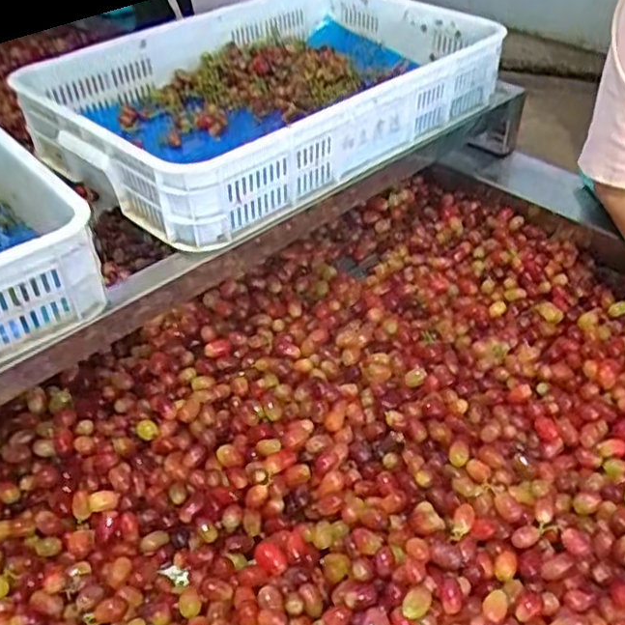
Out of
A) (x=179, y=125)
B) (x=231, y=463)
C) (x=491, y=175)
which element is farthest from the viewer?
(x=491, y=175)

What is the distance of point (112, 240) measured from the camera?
42.59 inches

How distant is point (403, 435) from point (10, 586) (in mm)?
410

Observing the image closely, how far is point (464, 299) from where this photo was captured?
90.1 cm

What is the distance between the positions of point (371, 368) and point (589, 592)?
0.340 m

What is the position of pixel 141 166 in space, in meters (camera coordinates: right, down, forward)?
(-0.190, -0.162, 0.758)

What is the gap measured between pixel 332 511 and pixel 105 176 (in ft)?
1.577

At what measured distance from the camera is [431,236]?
3.306 ft

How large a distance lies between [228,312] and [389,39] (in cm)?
51.3

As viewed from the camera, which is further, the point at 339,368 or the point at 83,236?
the point at 339,368

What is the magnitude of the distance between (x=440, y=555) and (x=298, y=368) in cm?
28.9

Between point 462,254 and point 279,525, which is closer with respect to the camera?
point 279,525

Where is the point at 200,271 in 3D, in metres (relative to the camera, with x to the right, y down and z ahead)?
(-0.131, -0.047, 0.791)

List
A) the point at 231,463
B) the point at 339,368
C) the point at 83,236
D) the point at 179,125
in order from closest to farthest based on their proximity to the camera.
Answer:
the point at 83,236 → the point at 231,463 → the point at 339,368 → the point at 179,125

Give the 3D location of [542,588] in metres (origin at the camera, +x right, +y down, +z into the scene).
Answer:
(0.202, 0.242, 0.572)

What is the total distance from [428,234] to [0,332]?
617 mm

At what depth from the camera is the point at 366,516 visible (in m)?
0.632

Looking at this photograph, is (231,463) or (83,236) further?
(231,463)

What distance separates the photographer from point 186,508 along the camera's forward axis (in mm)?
665

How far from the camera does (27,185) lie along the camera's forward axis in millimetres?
803

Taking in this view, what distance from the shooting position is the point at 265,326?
869 millimetres

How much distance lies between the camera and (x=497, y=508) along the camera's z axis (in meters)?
0.625

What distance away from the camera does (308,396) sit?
748mm
